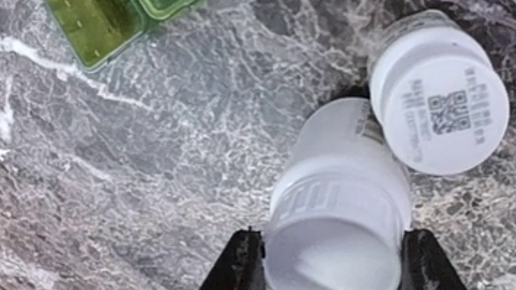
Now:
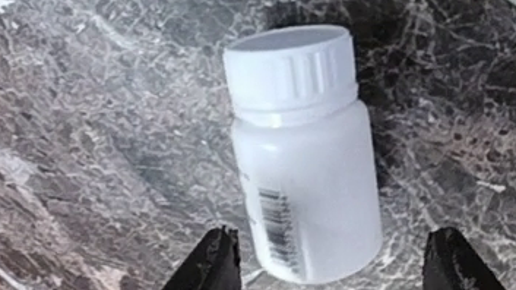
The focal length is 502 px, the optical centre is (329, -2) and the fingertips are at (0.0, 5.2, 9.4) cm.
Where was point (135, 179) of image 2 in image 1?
[137, 276]
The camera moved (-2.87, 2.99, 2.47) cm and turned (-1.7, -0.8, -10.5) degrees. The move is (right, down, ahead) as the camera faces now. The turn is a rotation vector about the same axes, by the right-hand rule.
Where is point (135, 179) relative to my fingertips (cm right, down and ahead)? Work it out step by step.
In image 1: (137, 276)
Lens distortion: too large to triangulate
Estimated depth: about 14.4 cm
Right of the camera: about -6.2 cm
Down from the camera: about 5.7 cm
From the fingertips = (right, down, depth) - fingertips = (-6.2, 5.7, 14.4) - (0.0, 5.2, 9.4) = (-6.2, 0.5, 5.0) cm
Would closing now pinch that exact spot? no
